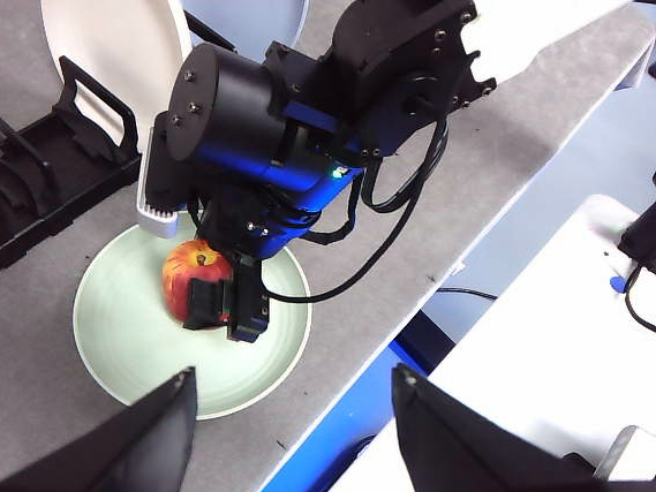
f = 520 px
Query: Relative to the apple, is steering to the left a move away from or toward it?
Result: toward
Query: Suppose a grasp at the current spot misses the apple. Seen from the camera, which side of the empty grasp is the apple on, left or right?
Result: left
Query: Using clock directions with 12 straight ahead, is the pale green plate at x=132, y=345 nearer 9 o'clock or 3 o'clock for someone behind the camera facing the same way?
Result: 9 o'clock
